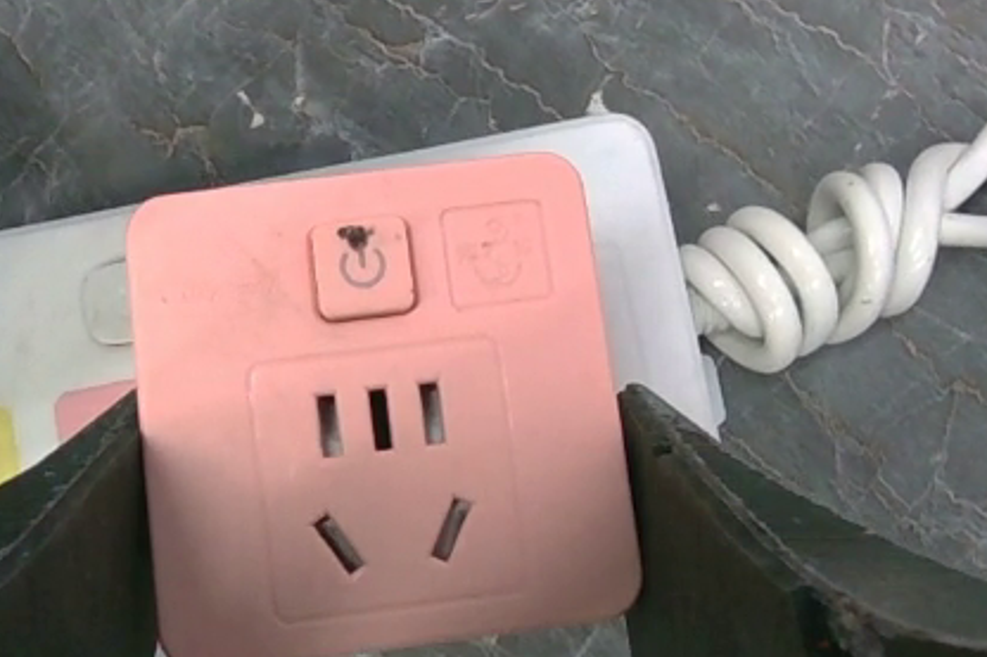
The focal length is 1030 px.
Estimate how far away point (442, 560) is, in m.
0.123
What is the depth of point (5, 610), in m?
0.082
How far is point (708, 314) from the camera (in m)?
0.198
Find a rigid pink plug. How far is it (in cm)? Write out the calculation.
Pixel: (378, 416)
Opposite edges: (347, 175), (405, 646)
Size in pixels = √((405 − 347)² + (646 − 175)²) = 475 px
Physical size ≈ 5.8 cm
Distance = focal length × physical size ÷ size in pixels = 1030 × 5.8 ÷ 475 = 12.6 cm
